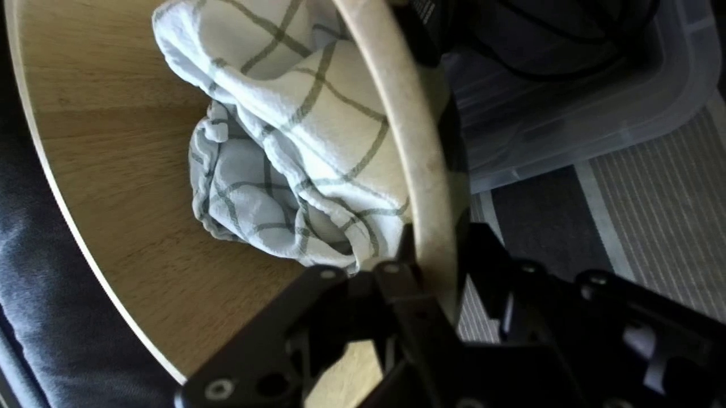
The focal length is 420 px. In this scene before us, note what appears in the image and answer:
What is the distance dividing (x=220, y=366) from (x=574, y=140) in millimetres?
276

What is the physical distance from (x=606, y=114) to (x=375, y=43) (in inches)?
9.79

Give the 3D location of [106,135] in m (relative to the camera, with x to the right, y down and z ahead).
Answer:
(-0.169, -0.046, 0.271)

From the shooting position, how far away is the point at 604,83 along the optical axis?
0.346 meters

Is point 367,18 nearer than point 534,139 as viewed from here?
Yes

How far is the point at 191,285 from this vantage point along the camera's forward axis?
0.269 meters

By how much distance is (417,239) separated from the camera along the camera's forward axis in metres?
0.129

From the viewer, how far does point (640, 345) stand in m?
0.110

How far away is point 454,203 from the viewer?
0.414 ft

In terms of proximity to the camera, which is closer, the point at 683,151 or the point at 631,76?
the point at 683,151

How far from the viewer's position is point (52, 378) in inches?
16.05

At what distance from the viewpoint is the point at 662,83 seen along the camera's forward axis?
0.264 metres

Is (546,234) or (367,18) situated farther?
(546,234)

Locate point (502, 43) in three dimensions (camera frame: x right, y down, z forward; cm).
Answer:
(13.0, -15.5, 39.6)

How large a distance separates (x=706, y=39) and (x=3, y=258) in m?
0.565

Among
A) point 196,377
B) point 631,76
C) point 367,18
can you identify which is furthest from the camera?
point 631,76

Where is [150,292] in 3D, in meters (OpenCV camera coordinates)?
(-0.133, 0.054, 0.258)

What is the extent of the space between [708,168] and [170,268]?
350mm

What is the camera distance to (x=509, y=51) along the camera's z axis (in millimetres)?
395

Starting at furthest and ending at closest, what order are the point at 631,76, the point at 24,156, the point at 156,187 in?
1. the point at 24,156
2. the point at 631,76
3. the point at 156,187

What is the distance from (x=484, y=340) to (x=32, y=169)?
42.3 centimetres

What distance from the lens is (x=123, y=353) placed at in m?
0.408
